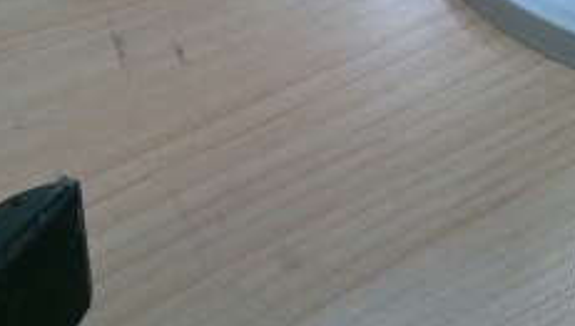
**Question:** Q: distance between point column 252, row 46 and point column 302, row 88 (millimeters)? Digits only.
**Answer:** 32

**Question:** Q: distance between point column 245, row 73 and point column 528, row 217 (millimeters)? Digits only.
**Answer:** 105

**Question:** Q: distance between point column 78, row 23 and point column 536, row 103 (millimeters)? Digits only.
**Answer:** 181

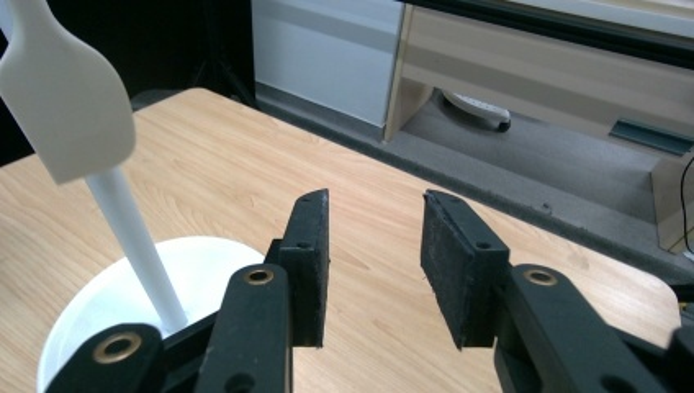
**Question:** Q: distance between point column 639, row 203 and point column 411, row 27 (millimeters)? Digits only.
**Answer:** 1175

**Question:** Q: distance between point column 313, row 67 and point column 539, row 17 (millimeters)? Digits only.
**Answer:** 1009

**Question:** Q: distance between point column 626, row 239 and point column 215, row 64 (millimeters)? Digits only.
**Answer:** 1738

